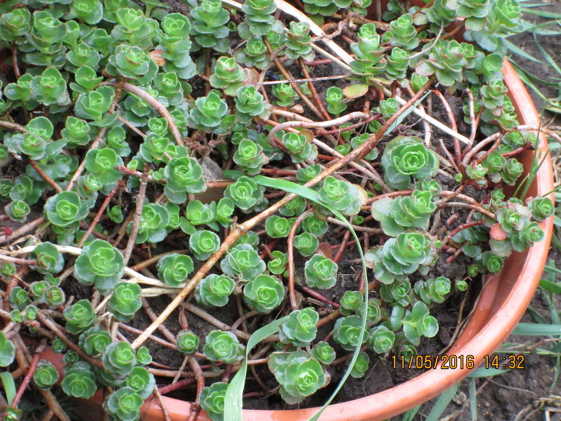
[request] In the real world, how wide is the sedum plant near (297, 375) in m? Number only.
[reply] 0.027
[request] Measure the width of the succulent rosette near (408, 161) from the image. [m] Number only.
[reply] 0.029
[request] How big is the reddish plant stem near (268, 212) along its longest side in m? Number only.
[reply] 0.200
